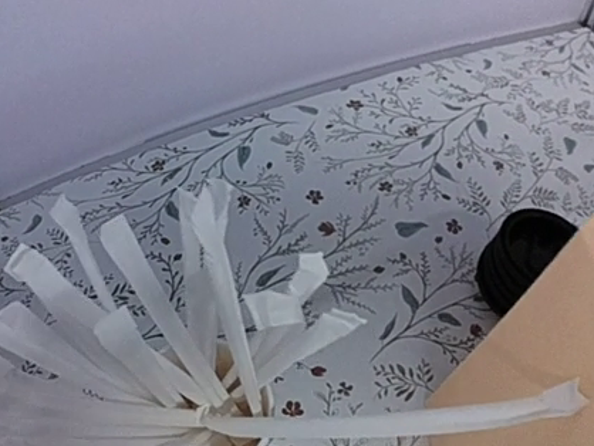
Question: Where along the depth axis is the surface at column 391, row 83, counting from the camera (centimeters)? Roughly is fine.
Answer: 58 cm

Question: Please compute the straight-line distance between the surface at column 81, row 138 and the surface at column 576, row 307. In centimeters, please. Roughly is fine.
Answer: 51 cm

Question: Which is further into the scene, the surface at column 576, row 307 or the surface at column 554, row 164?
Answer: the surface at column 554, row 164

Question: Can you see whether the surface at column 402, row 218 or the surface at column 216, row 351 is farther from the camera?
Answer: the surface at column 402, row 218

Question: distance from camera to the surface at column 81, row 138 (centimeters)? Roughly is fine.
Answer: 51 cm

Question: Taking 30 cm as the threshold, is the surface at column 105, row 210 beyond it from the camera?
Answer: yes

